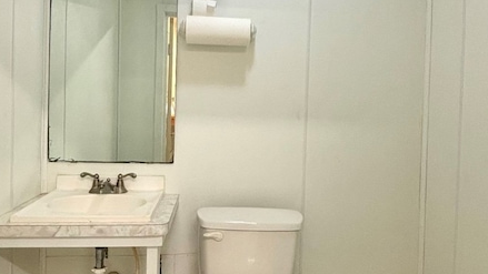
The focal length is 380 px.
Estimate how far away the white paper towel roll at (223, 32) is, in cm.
163.5
